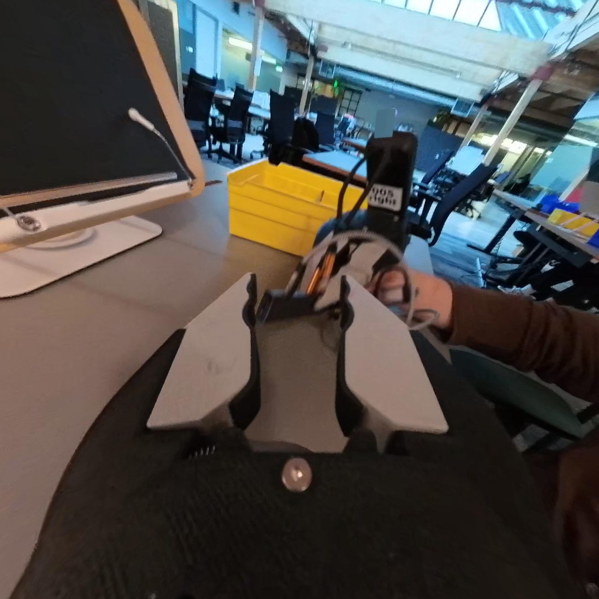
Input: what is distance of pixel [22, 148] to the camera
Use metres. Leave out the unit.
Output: 0.199
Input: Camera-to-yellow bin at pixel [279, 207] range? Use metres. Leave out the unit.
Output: 0.402
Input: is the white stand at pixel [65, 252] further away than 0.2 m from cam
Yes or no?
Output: yes
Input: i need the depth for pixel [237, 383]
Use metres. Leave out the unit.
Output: 0.072
